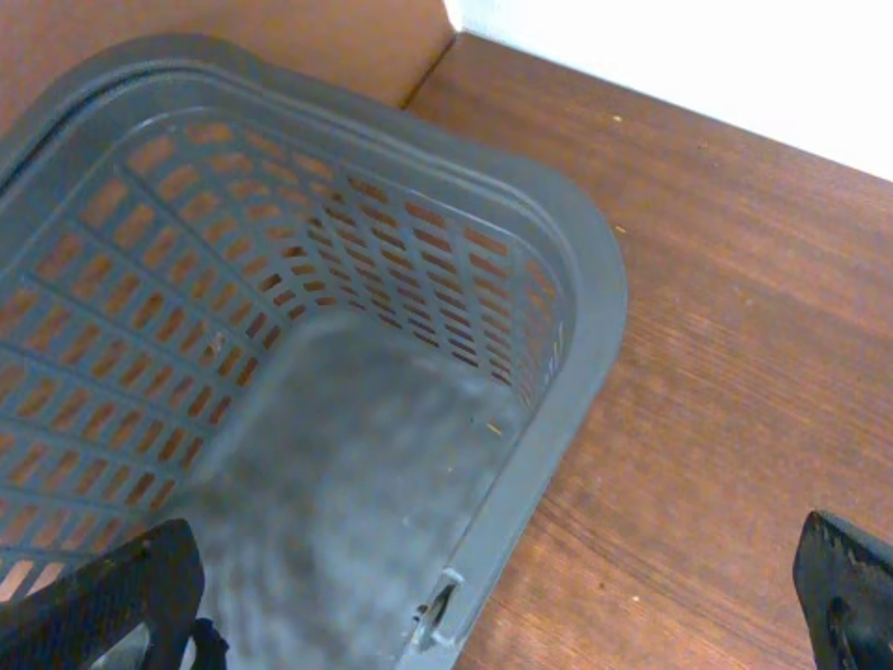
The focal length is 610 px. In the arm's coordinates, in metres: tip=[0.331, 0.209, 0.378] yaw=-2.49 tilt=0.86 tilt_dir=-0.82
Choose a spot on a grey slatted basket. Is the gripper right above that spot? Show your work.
Grey slatted basket: pixel (594, 319)
Going straight down, the gripper lands at: (555, 584)
Error right in the picture ≈ 0.022 m
Error up in the picture ≈ 0.084 m
Picture right, in the arm's axes = (cos(yaw), sin(yaw)) = (cos(-2.49), sin(-2.49)) = (-0.795, -0.606)
Picture up, in the arm's axes = (-sin(yaw), cos(yaw)) = (0.606, -0.795)
Move = error right * picture right + error up * picture up = 0.022 * (-0.795, -0.606) + 0.084 * (0.606, -0.795) = (0.033, -0.080) m
New position = tip + move = (0.331, 0.209) + (0.033, -0.080) = (0.364, 0.129) m
Length of the move = sqrt(0.033^2 + (-0.080)^2) = 0.087 m
Lined up (within 0.02 m)? 0.087 >= 0.02, so no
